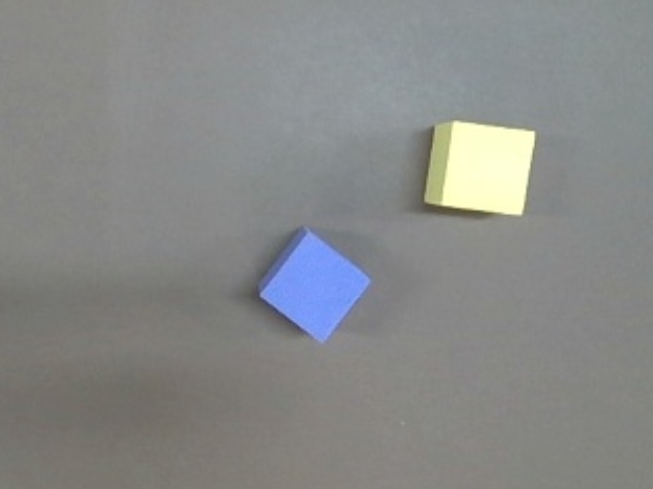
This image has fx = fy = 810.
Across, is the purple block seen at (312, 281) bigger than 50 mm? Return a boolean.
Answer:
True
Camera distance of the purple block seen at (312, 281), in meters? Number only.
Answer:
0.595
